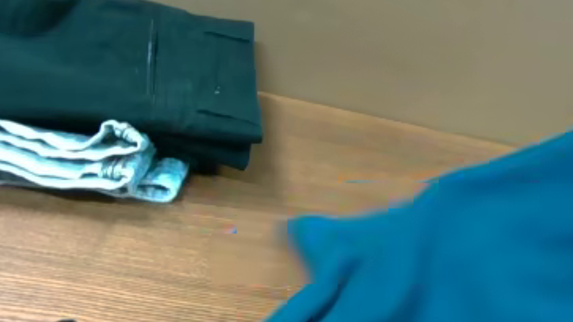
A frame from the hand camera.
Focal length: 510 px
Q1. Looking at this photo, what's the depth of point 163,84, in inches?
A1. 17.3

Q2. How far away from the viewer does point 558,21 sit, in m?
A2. 0.556

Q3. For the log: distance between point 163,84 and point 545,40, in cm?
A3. 43.1

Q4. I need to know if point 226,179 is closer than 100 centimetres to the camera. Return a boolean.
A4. true

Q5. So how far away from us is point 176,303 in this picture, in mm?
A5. 322

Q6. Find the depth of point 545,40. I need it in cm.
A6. 57.0

